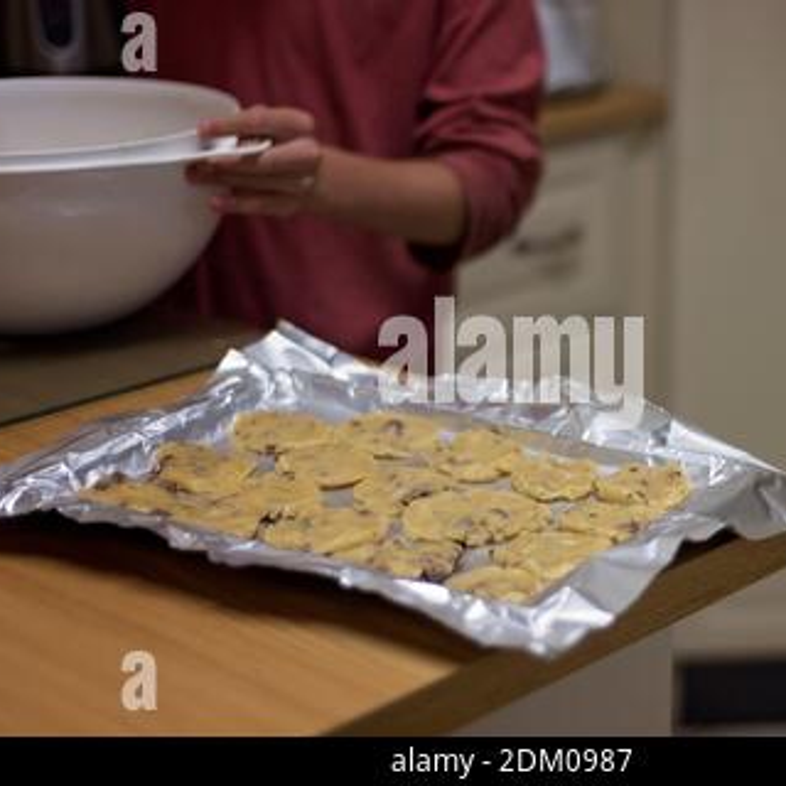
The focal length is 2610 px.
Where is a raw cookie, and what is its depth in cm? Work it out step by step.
Position in the image: (475, 517)
Edge pixels: (401, 519), (548, 514)
Size in pixels = √((548 - 401)² + (519 - 514)²) = 147 px
Physical size ≈ 7.0 cm
Distance from the camera = focal length × physical size / size in pixels = 2610 × 7.0 / 147 = 124.3 cm
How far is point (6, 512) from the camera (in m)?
1.25
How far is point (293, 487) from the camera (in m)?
1.27
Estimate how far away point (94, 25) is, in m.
1.60
